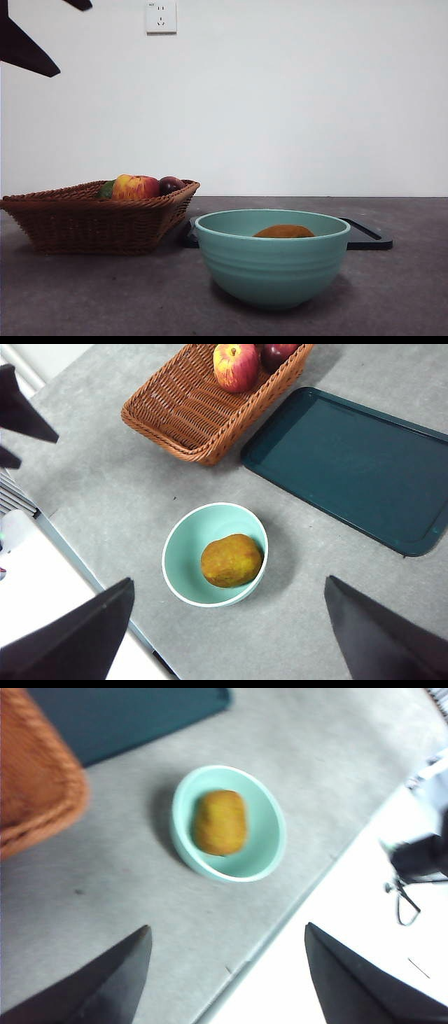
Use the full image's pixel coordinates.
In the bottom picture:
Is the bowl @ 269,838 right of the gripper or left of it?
right
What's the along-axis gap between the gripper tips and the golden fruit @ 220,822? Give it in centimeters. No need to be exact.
20
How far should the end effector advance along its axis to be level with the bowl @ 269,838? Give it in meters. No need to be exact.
0.22
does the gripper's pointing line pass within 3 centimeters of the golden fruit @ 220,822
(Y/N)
Y
